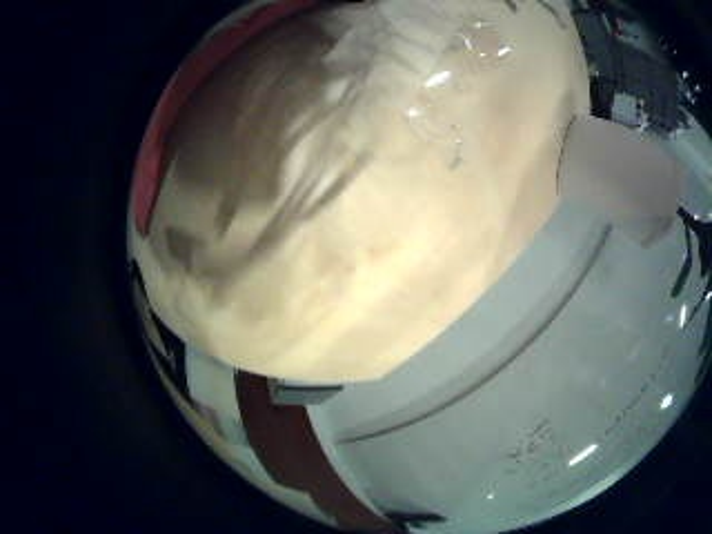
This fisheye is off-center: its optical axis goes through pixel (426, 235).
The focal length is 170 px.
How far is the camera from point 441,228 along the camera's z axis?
0.488 ft

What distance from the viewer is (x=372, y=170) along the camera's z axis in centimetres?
9.3

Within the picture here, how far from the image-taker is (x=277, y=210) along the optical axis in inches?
2.86

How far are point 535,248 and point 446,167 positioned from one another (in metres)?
0.74

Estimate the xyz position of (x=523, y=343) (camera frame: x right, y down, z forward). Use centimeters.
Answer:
(38.3, 43.2, 53.0)

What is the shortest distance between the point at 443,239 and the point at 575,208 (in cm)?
87.3

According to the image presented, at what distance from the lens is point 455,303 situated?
0.26m

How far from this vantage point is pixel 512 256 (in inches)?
11.45

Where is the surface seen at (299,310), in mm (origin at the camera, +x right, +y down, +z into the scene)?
(-108, 63, 111)

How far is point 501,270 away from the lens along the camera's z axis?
0.957 feet

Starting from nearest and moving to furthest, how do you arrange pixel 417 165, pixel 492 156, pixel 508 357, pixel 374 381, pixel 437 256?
pixel 417 165
pixel 492 156
pixel 437 256
pixel 508 357
pixel 374 381

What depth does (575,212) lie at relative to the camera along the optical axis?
638 mm

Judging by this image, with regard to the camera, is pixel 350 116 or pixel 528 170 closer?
pixel 350 116

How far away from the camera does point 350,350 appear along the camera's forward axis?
179mm

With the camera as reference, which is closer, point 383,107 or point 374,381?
point 383,107

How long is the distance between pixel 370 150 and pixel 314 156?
3.1cm

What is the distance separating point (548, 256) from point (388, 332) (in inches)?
28.66

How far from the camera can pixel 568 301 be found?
1.681 feet

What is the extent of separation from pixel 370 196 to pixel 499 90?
135mm

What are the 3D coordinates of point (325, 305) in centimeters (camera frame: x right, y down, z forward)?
(-8.8, 6.2, 12.4)

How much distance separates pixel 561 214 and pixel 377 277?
0.89 meters

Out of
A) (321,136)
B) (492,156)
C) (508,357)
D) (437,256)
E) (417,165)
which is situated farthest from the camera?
(508,357)

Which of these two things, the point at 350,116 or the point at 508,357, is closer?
the point at 350,116
